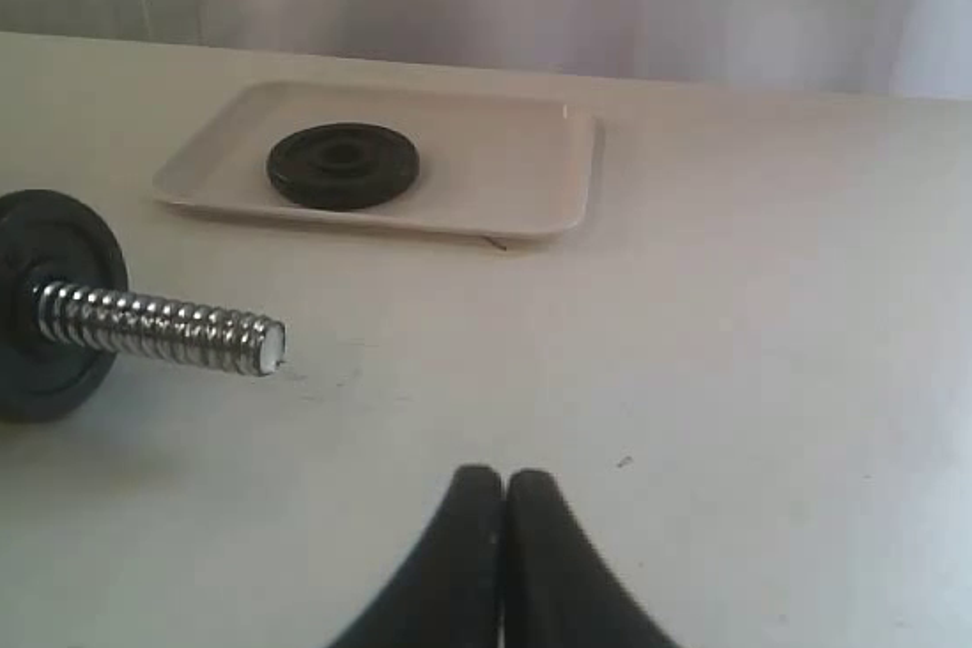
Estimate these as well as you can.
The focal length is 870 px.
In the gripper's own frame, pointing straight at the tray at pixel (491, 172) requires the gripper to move down.
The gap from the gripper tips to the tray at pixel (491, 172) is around 44.6 centimeters.
